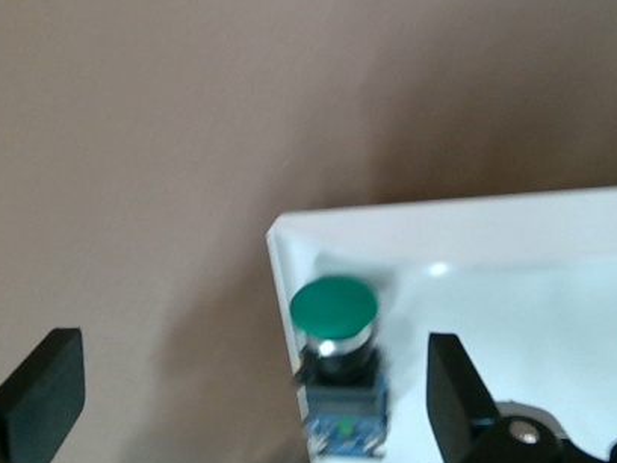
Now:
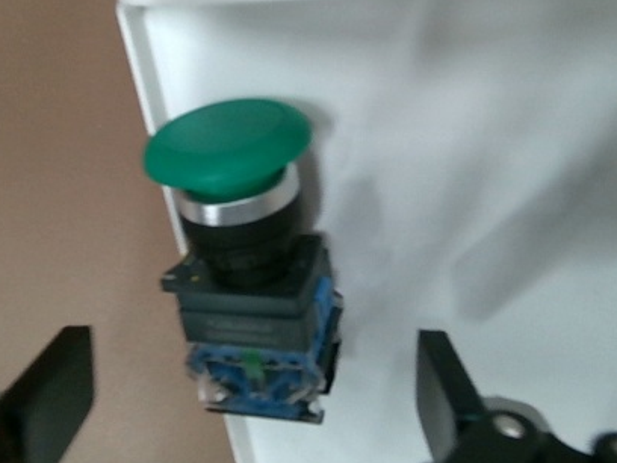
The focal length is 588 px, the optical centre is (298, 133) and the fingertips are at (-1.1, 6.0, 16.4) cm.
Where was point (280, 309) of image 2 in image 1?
[361, 395]
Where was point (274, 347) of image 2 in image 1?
[357, 417]
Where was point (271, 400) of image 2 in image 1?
[354, 448]
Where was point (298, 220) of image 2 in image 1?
[370, 343]
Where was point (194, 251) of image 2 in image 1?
[308, 360]
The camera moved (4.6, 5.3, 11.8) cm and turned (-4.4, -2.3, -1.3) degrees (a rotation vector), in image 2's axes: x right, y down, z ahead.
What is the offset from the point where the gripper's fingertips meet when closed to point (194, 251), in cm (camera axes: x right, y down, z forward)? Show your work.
In image 1: (308, 360)
Lens distortion: small
With the camera's turn undone = (308, 360) rotated by (4.4, 2.3, 1.3) degrees = (327, 310)
Parallax in x = 327 - 194 = 133 px
Pixels from centre = 327 - 298 = 29 px
Depth = (focal length × move right - pixels from centre × move ahead) / parallax = (588 × 4.6 - 29 × 11.8) / 133 = (2704.8 - 342.2) / 133 = 2362.6 / 133 = 17.8 cm
Right of the camera = (x - centre x) × depth / focal length = (194 - 298) × 17.8 / 588 = -3.1 cm
Down from the camera = (y - centre y) × depth / focal length = (251 - 133) × 17.8 / 588 = 3.6 cm
From the fingertips = (right, down, depth) - fingertips = (-3.1, 3.6, 17.8) - (-1.1, 6.0, 16.4) = (-2.0, -2.4, 1.4) cm
Between the fingers? no
